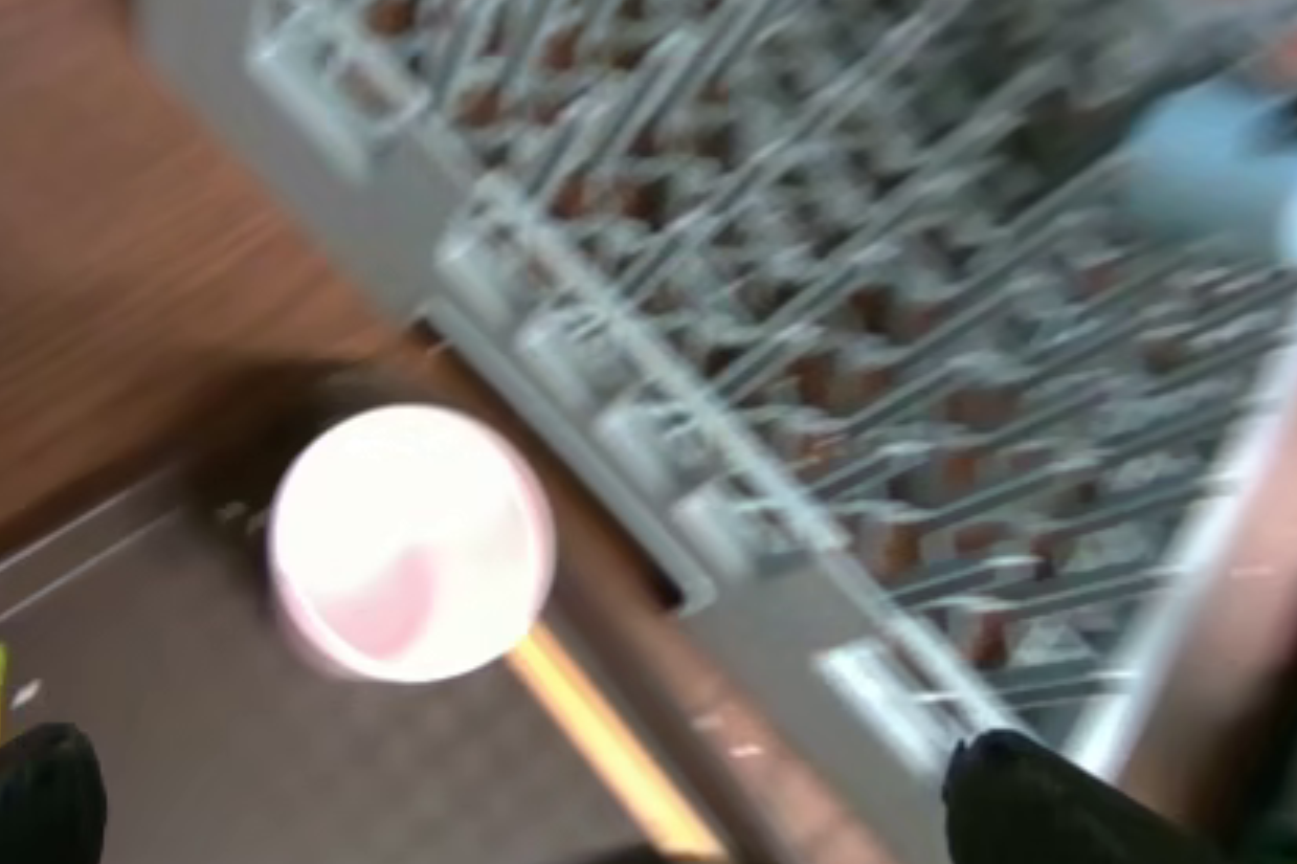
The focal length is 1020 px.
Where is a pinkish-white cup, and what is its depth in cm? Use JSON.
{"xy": [412, 529], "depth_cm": 30.8}
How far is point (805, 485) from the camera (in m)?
0.424
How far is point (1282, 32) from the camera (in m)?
0.559
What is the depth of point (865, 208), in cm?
48.5
